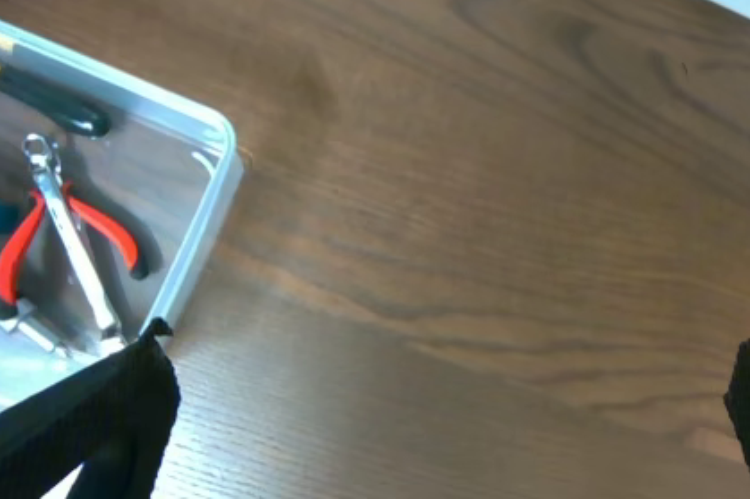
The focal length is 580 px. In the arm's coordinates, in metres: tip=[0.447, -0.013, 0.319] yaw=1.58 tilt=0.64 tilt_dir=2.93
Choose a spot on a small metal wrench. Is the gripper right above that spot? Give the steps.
Small metal wrench: at (42, 149)
Spot straight below the gripper: (372, 312)
Gap right in the picture: about -0.231 m
Gap up in the picture: about 0.107 m
Picture right, in the arm's axes = (cos(yaw), sin(yaw)) = (cos(1.58), sin(1.58)) = (-0.009, 1.000)
Picture up, in the arm's axes = (-sin(yaw), cos(yaw)) = (-1.000, -0.009)
Move = gap right * picture right + gap up * picture up = -0.231 * (-0.009, 1.000) + 0.107 * (-1.000, -0.009) = (-0.105, -0.232) m
New position = tip + move = (0.447, -0.013) + (-0.105, -0.232) = (0.342, -0.245) m
Length of the move = sqrt((-0.105)^2 + (-0.232)^2) = 0.255 m
Lined up (within 0.02 m)? 0.255 >= 0.02, so no
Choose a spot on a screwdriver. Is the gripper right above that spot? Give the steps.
Screwdriver: at (68, 111)
Spot straight below the gripper: (372, 312)
Gap right in the picture: about -0.212 m
Gap up in the picture: about 0.132 m
Picture right, in the arm's axes = (cos(yaw), sin(yaw)) = (cos(1.58), sin(1.58)) = (-0.009, 1.000)
Picture up, in the arm's axes = (-sin(yaw), cos(yaw)) = (-1.000, -0.009)
Move = gap right * picture right + gap up * picture up = -0.212 * (-0.009, 1.000) + 0.132 * (-1.000, -0.009) = (-0.130, -0.213) m
New position = tip + move = (0.447, -0.013) + (-0.130, -0.213) = (0.317, -0.226) m
Length of the move = sqrt((-0.130)^2 + (-0.213)^2) = 0.250 m
Lined up (within 0.02 m)? 0.250 >= 0.02, so no
